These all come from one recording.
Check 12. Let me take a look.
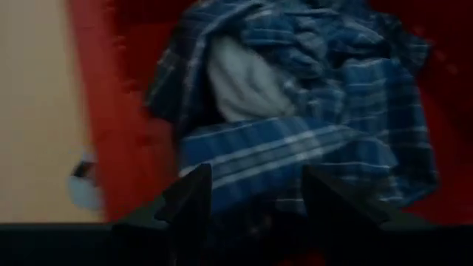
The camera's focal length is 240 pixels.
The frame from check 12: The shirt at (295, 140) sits 19.7 cm from the camera.
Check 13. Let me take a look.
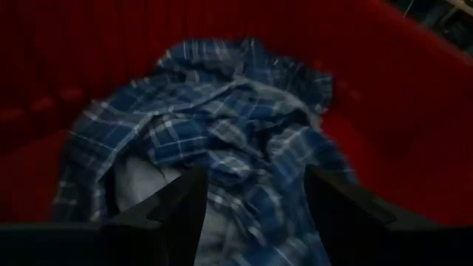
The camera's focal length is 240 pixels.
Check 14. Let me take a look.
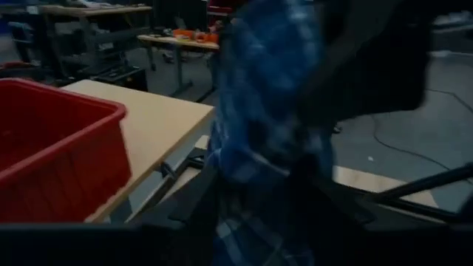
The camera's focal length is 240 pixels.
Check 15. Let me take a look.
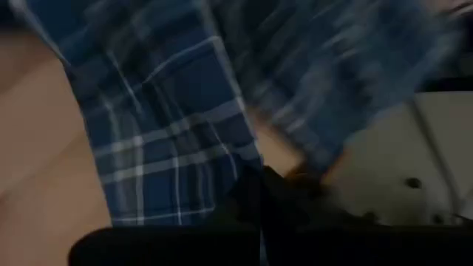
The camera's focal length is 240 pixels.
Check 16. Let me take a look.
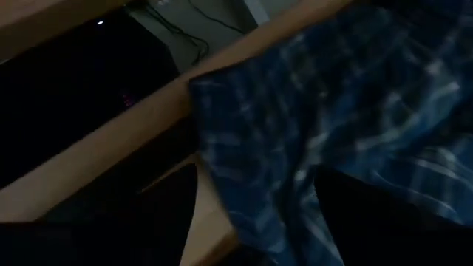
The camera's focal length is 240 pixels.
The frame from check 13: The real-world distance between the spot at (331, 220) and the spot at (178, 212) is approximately 5.3 cm.
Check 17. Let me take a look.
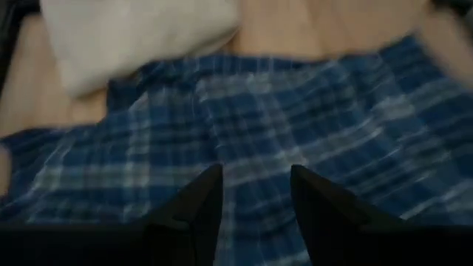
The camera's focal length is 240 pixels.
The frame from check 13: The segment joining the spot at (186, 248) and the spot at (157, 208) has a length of 2.0 cm.
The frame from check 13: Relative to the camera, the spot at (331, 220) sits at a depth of 8.4 cm.
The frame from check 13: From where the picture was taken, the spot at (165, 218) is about 6.2 cm away.
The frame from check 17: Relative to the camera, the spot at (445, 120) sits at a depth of 25.7 cm.
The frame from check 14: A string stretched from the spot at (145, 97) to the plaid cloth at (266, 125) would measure 108.1 cm.
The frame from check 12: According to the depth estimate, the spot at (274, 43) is 26.7 cm from the camera.
